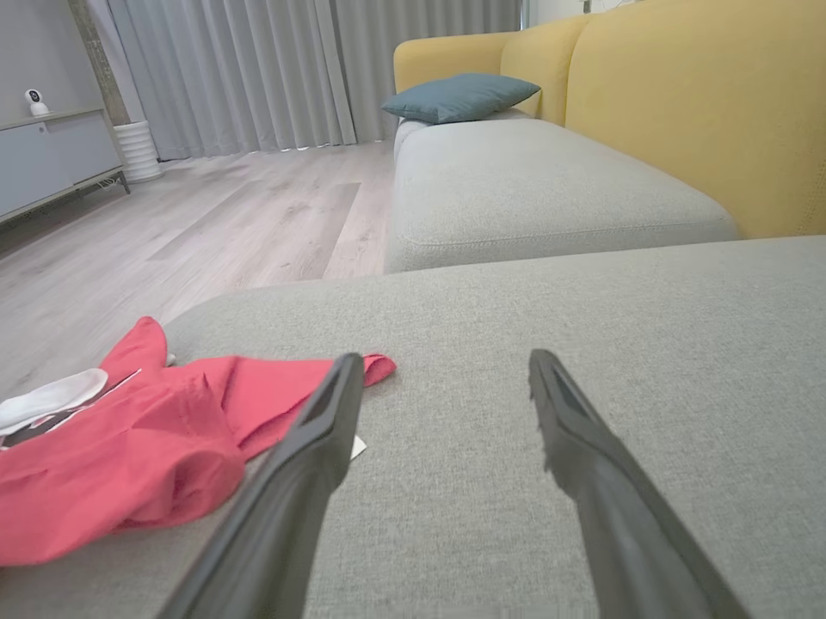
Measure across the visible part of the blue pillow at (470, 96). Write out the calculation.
True span ≈ 65.9 cm
Edge pixels: (382, 107), (540, 88)
Span in pixels = √((540 - 382)² + (107 - 88)²) = 159 px
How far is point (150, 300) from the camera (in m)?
1.268
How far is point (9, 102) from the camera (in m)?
2.093
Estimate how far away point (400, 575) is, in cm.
18.6
